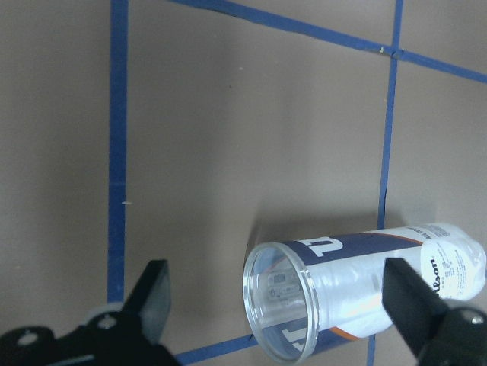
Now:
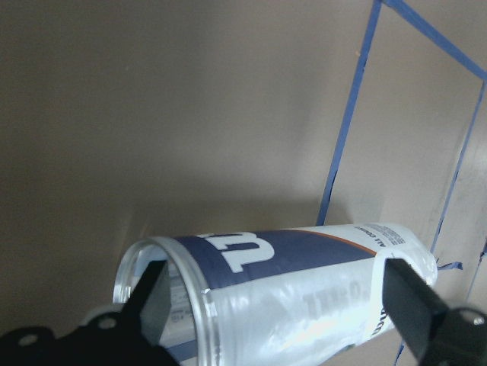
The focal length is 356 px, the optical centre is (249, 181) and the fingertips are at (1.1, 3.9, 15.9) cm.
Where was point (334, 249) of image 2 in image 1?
[387, 242]
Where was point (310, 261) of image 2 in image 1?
[369, 250]
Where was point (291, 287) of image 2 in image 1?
[357, 265]
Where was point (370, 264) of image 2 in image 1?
[418, 250]
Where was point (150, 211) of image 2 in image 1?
[260, 227]
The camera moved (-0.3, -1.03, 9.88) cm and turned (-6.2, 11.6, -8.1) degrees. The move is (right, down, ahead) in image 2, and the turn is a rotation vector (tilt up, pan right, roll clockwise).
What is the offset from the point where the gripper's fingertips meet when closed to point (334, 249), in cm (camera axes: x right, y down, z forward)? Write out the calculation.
Same point in image 1: (387, 242)
Lens distortion: small
With the camera's turn undone = (387, 242) rotated by (6.2, -11.6, 8.1) degrees = (301, 213)
Disparity in y = 213 - 249 = -36 px
Pixels from centre = 213 - 181 = 32 px
Depth = (focal length * move down - pixels from centre * move ahead) / disparity = (356 * (-1.03) - 32 * 9.88) / (-36) = (-366.68 - 316.16) / (-36) = -682.84 / (-36) = 19.0 cm
Right of the camera = (x - centre x) * depth / focal length = (334 - 249) * 19.0 / 356 = 4.5 cm
Down from the camera = (y - centre y) * depth / focal length = (249 - 181) * 19.0 / 356 = 3.6 cm
From the fingertips = (right, down, depth) - fingertips = (4.5, 3.6, 19.0) - (1.1, 3.9, 15.9) = (3.4, -0.3, 3.1) cm
Is that point where the fingertips would close? no
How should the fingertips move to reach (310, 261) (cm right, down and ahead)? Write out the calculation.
Same point in image 1: (369, 250)
Lens distortion: small
With the camera's turn undone = (369, 250) rotated by (6.2, -11.6, 8.1) degrees = (284, 219)
Disparity in y = 219 - 261 = -42 px
Pixels from centre = 219 - 181 = 38 px
Depth = (focal length * move down - pixels from centre * move ahead) / disparity = (356 * (-1.03) - 38 * 9.88) / (-42) = (-366.68 - 375.44) / (-42) = -742.12 / (-42) = 17.7 cm
Right of the camera = (x - centre x) * depth / focal length = (310 - 249) * 17.7 / 356 = 3.0 cm
Down from the camera = (y - centre y) * depth / focal length = (261 - 181) * 17.7 / 356 = 4.0 cm
From the fingertips = (right, down, depth) - fingertips = (3.0, 4.0, 17.7) - (1.1, 3.9, 15.9) = (1.9, 0.1, 1.8) cm
Is that point where the fingertips would close? no
